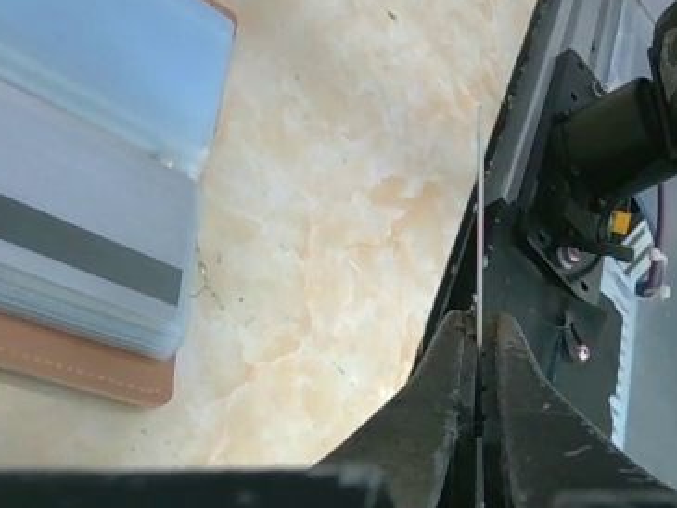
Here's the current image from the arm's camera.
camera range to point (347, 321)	12.4 in.
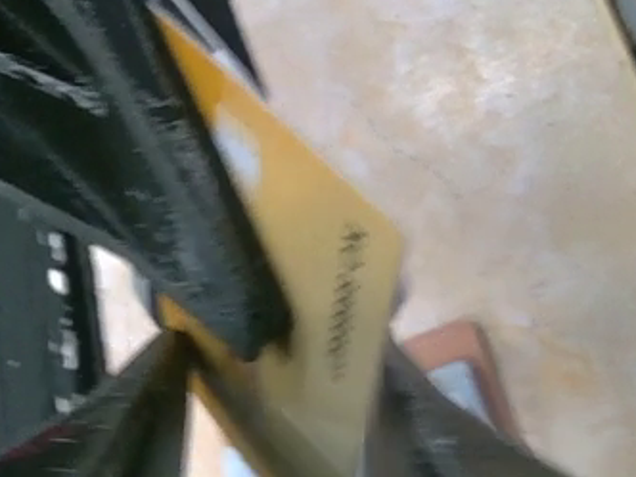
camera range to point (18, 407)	14.2 in.
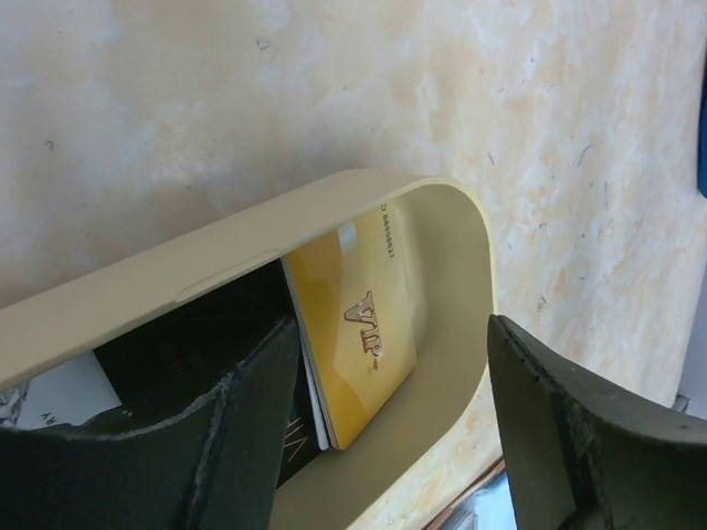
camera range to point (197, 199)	5.6 in.
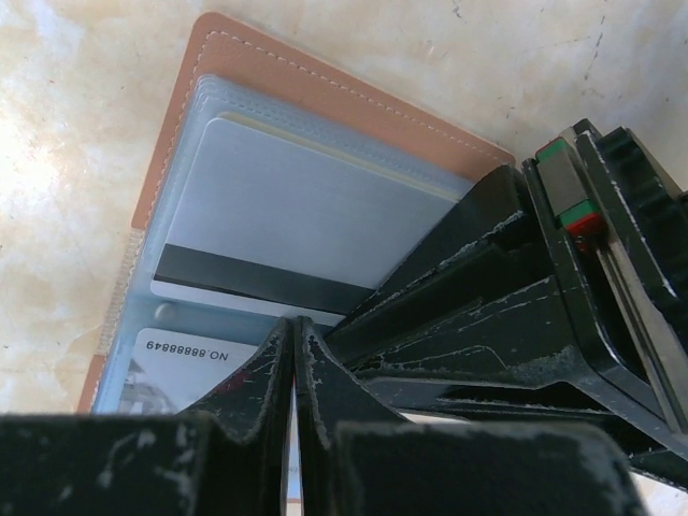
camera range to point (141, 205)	4.7 in.
